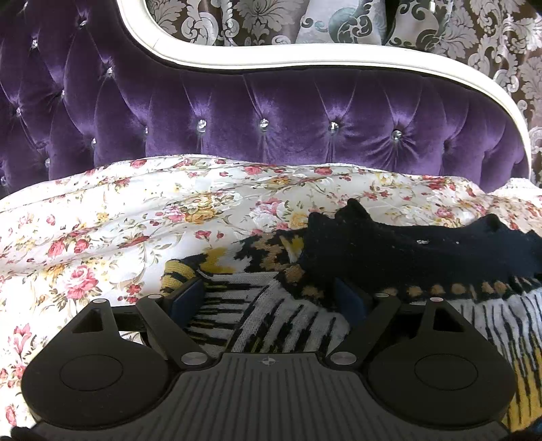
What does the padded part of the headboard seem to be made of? Tufted velvet fabric
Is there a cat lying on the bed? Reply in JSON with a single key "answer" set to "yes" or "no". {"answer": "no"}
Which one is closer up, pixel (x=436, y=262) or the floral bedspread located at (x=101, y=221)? Pixel (x=436, y=262)
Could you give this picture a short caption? Gripper over clothing on a bed
